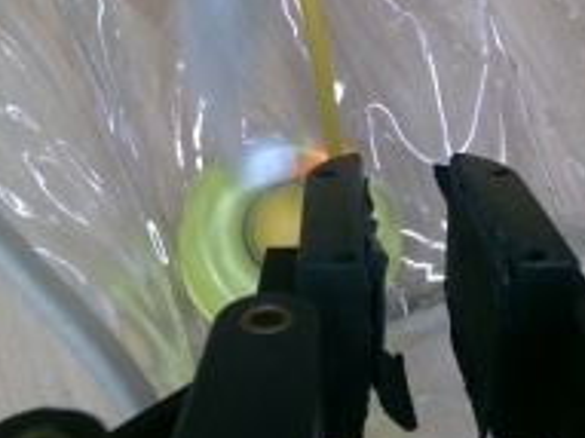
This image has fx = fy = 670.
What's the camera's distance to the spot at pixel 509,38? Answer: about 32.2 cm
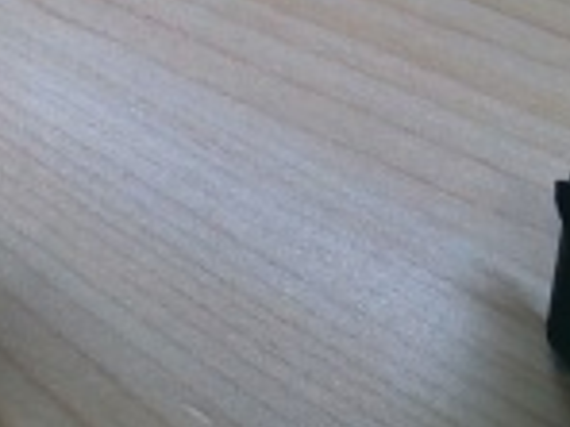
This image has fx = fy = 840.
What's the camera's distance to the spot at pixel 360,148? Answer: about 11.9 cm
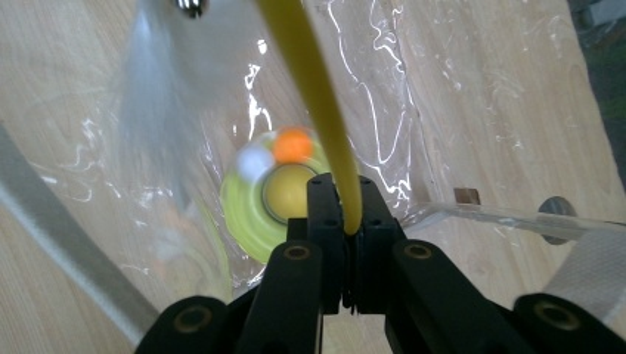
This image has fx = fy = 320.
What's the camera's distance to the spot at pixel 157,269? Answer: about 26.6 cm
